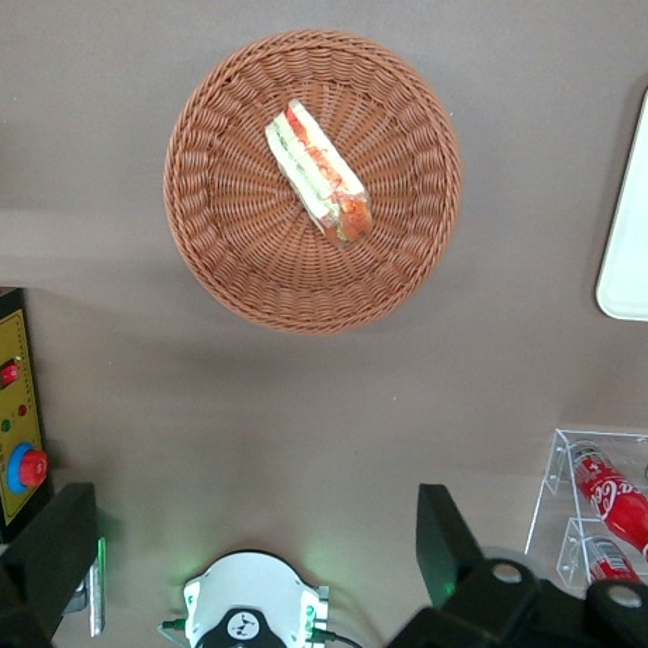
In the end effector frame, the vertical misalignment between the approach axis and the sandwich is 12.7 centimetres up.
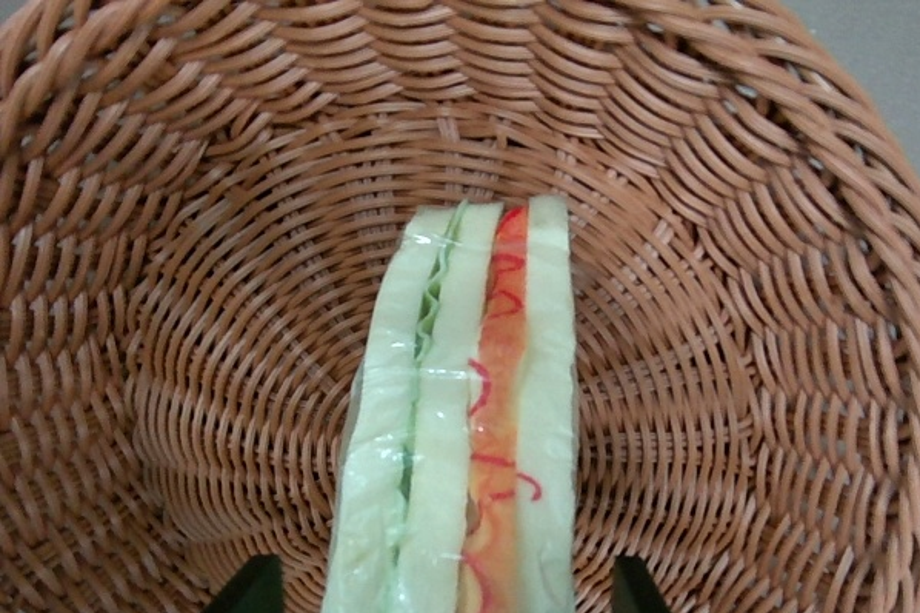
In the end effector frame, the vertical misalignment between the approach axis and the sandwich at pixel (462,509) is 3.4 centimetres up.
